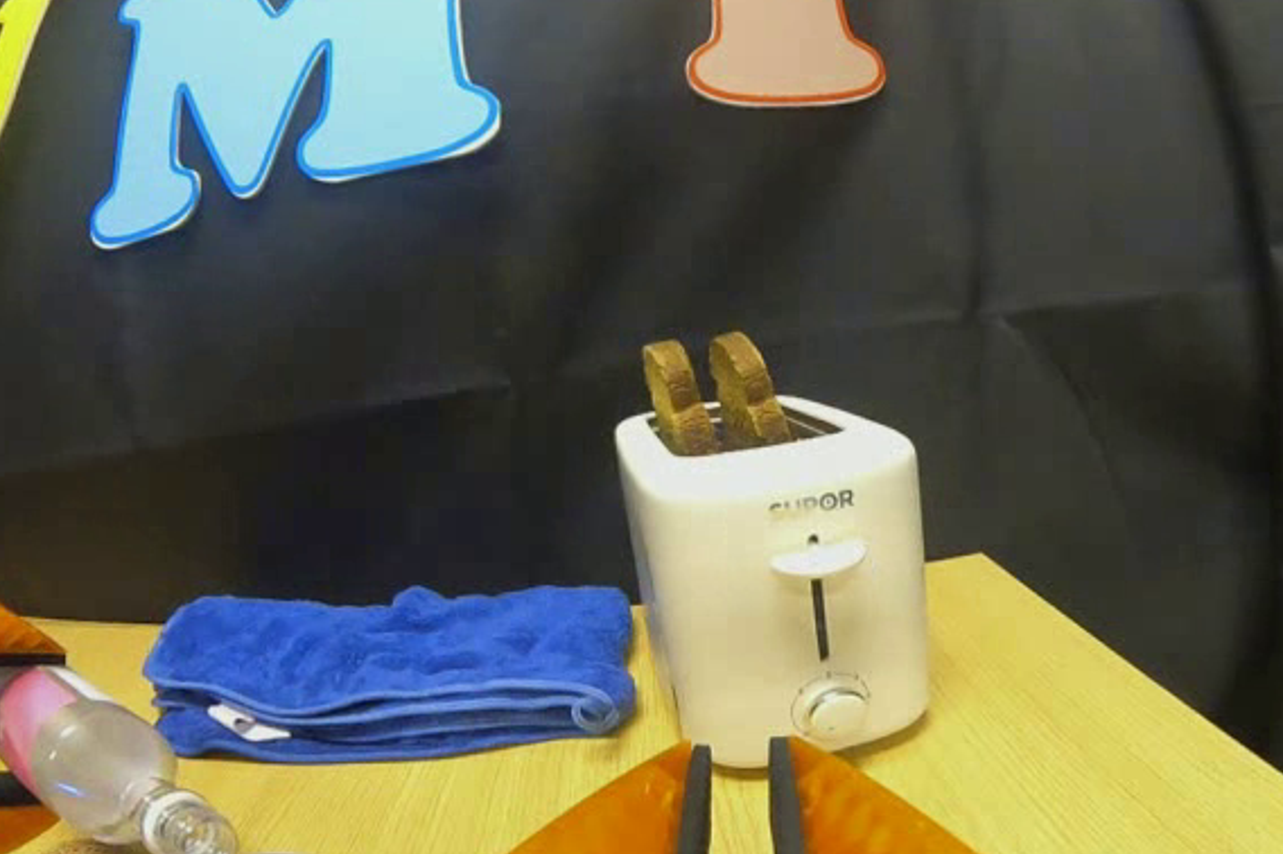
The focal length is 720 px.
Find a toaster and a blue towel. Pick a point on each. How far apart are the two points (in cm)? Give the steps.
Toaster: at (773, 527), depth: about 27.6 cm
Blue towel: at (301, 681), depth: about 35.4 cm
Difference in the image plane: about 30.0 cm
Depth difference = 35.4 - 27.6 = 7.8 cm
Total distance = sqrt(difference in the image plane^2 + depth difference^2) = sqrt(30.0^2 + 7.8^2) = 31.0 cm
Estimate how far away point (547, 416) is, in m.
0.489
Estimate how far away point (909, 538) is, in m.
0.296
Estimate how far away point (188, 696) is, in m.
0.327
